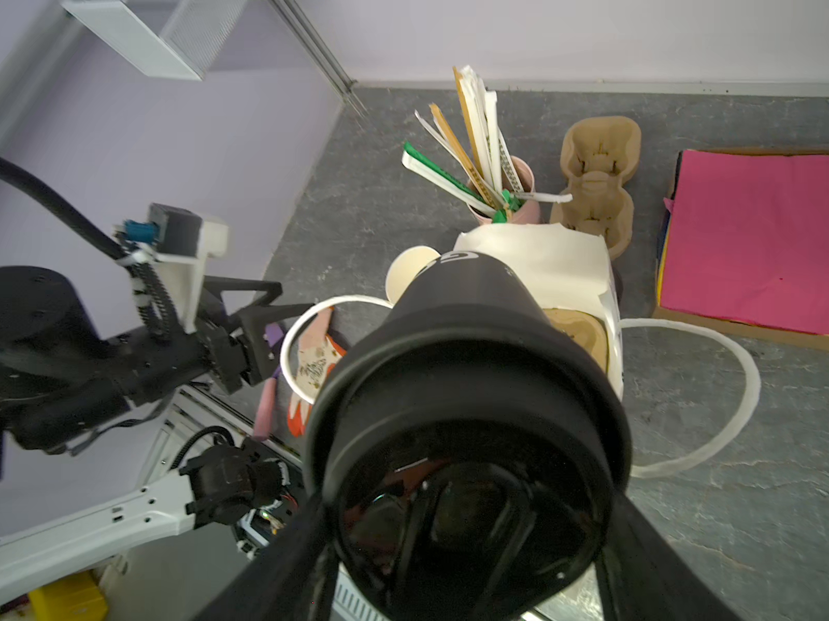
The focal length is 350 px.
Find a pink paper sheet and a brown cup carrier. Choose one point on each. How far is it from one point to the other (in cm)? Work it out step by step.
Pink paper sheet: at (779, 225), depth ≈ 40.2 cm
Brown cup carrier: at (599, 156), depth ≈ 52.6 cm
Difference across the image ≈ 20.0 cm
Depth difference = 52.6 − 40.2 = 12.4 cm
Straight-line distance = √(difference across the image² + depth difference²) = √(20.0² + 12.4²) = 23.5 cm
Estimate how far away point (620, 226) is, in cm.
46.0
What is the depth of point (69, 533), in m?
0.377
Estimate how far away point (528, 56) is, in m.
0.600
